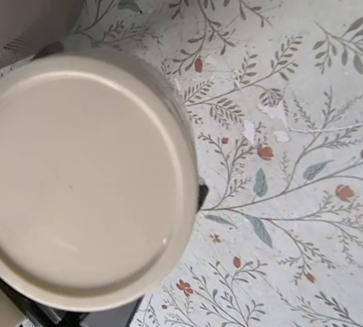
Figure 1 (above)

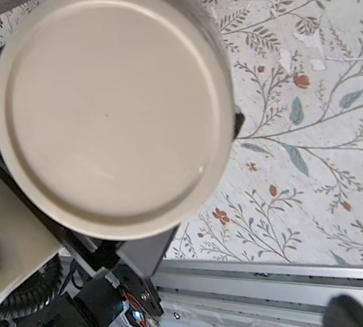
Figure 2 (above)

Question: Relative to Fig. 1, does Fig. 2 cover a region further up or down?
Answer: Down

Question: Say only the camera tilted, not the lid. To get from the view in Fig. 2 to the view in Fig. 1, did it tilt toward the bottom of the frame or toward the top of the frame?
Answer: Toward the top of the frame

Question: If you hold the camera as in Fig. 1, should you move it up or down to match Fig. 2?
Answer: Down

